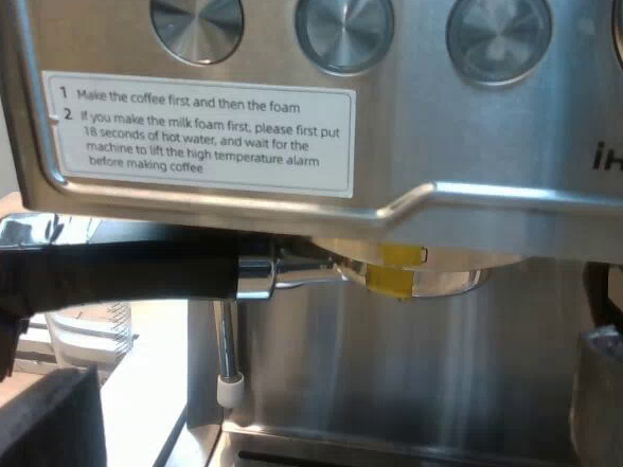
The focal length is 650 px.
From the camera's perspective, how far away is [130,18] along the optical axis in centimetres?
14.1

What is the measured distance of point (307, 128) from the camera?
145 millimetres

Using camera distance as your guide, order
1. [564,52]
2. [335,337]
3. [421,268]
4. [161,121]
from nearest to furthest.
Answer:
[564,52], [161,121], [421,268], [335,337]

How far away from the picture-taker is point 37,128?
0.513 ft

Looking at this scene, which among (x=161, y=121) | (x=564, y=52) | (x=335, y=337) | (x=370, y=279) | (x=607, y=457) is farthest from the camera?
(x=335, y=337)

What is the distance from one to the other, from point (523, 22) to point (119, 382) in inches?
12.15

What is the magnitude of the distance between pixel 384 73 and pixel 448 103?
15 millimetres

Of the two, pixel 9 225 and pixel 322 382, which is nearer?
pixel 9 225

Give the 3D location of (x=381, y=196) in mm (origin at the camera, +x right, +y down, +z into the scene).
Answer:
(16, -9, 150)

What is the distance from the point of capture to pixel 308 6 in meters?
0.134

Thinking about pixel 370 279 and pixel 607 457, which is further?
pixel 370 279

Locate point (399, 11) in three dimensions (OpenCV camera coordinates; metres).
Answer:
(0.018, -0.045, 0.131)

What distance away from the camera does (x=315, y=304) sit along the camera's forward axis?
29.0 cm

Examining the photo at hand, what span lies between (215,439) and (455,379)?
4.81 inches

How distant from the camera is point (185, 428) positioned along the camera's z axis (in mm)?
334

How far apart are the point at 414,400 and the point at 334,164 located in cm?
19.0

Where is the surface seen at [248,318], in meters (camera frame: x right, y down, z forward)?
(-0.029, 0.039, 0.299)

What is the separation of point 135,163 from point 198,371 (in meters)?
0.189

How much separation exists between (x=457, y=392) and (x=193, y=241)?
0.519ft

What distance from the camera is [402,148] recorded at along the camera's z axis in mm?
144

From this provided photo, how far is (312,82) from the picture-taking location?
0.460ft

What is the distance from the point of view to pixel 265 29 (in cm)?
13.7

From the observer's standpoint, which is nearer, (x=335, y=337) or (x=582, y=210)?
(x=582, y=210)
